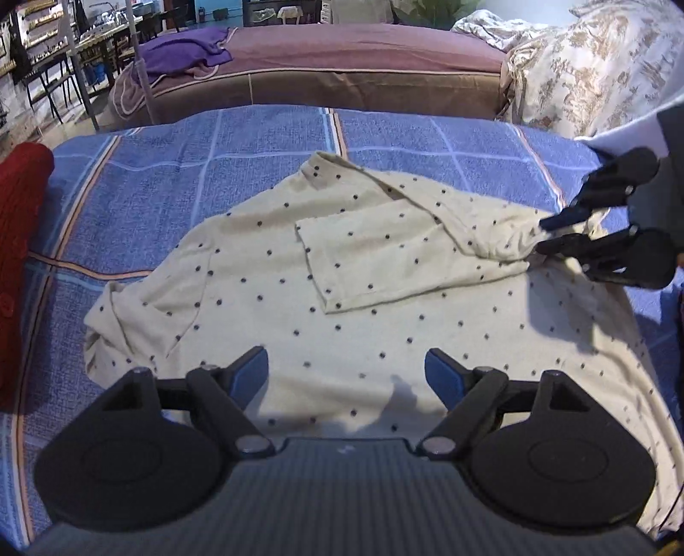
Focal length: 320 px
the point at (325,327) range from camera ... 225 millimetres
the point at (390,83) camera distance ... 738 millimetres
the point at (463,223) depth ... 296 millimetres
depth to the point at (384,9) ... 1552 millimetres
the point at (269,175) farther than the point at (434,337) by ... 97 millimetres
